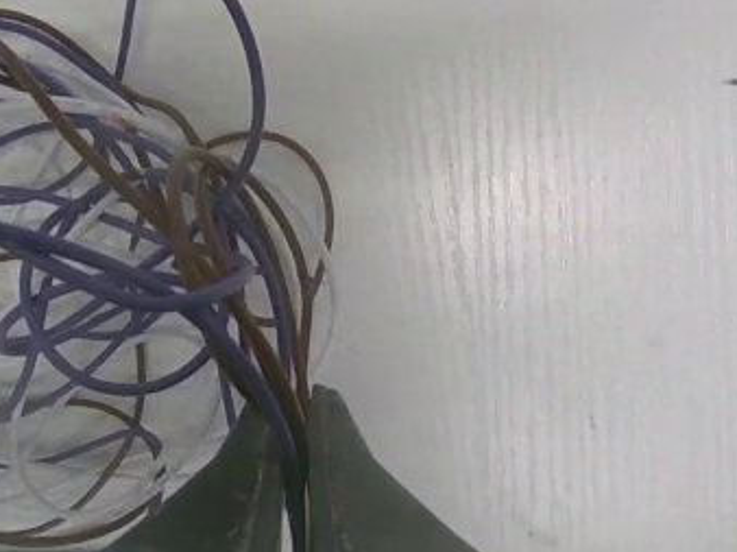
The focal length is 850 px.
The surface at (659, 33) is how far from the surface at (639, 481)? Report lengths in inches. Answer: 4.0
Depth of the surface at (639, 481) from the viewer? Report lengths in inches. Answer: 8.0
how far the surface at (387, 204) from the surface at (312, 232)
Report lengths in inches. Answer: 0.8
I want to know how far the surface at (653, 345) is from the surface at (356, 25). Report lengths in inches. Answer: 3.9
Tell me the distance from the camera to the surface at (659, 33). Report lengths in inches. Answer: 7.6
